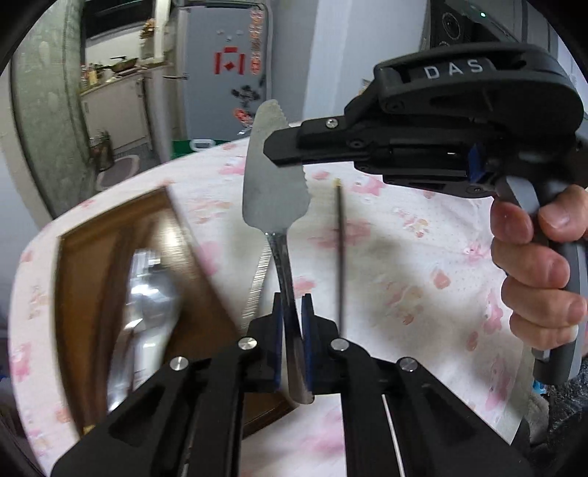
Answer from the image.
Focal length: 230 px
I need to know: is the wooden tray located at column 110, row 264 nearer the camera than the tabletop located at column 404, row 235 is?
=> Yes.
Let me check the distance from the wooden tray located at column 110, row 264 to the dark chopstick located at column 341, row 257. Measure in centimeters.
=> Around 25.1cm.
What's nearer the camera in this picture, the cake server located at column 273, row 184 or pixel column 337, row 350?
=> Pixel column 337, row 350.
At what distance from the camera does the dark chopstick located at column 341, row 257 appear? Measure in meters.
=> Around 0.234m.
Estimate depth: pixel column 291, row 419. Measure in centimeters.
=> Around 12.6cm.
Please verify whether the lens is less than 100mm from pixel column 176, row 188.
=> No.
